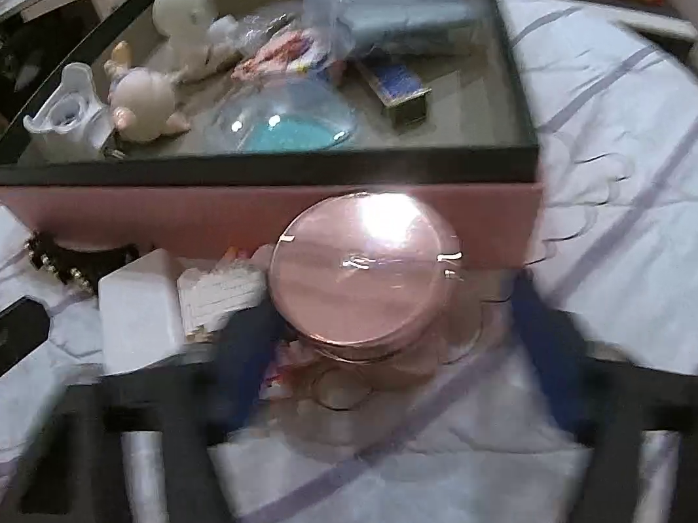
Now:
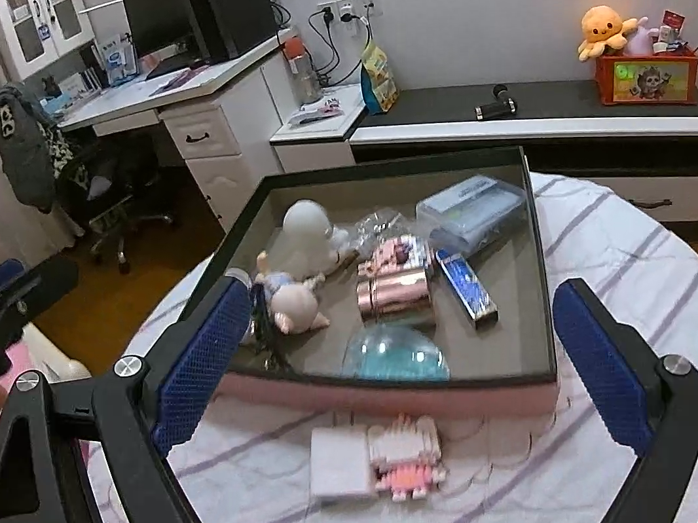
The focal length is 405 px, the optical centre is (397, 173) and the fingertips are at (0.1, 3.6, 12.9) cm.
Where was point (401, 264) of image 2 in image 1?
[292, 60]
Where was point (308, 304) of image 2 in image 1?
[160, 95]
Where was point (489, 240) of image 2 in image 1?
[422, 34]
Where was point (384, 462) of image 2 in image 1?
[202, 330]
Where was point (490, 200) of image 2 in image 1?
out of view
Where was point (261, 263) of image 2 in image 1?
[116, 53]
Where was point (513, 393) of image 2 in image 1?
[455, 191]
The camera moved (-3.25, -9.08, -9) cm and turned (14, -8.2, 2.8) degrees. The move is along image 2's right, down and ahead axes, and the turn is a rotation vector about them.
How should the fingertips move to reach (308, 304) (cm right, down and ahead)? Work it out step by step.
Match in image 1: (160, 95)
Lens distortion: too large to triangulate
Depth by eye ≈ 30.3 cm
Right of the camera ≈ -7.0 cm
Down from the camera ≈ 10.3 cm
From the fingertips = (right, down, depth) − fingertips = (-7.0, 10.3, 30.3) − (0.1, 3.6, 12.9) = (-7.1, 6.7, 17.4) cm
Would closing now pinch that exact spot? no
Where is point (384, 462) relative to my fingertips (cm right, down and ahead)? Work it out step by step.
Match in image 1: (202, 330)
Lens distortion: too large to triangulate
Depth by eye ≈ 19.5 cm
Right of the camera ≈ -0.7 cm
Down from the camera ≈ 17.1 cm
From the fingertips = (right, down, depth) − fingertips = (-0.7, 17.1, 19.5) − (0.1, 3.6, 12.9) = (-0.8, 13.5, 6.6) cm
Would closing now pinch that exact spot? no
